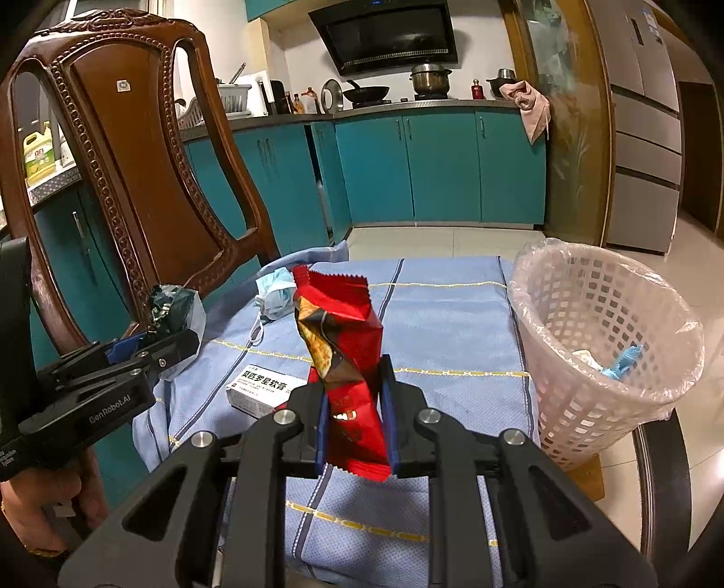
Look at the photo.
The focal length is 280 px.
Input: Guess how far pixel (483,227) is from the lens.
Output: roughly 159 cm
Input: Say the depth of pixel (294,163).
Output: roughly 116 cm
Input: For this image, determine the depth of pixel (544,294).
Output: roughly 33 cm
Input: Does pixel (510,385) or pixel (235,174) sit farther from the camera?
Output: pixel (235,174)
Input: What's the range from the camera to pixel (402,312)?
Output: roughly 35 cm
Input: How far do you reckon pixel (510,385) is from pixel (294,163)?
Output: roughly 124 cm
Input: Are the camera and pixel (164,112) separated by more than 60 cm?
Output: no
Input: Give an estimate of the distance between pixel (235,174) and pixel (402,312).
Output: roughly 36 cm
